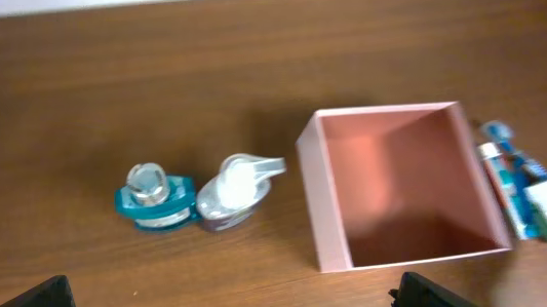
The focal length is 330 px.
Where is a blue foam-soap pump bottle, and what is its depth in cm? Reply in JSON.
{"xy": [156, 198], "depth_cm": 28.8}
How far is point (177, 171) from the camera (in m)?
0.463
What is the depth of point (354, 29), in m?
0.582
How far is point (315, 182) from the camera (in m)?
0.424
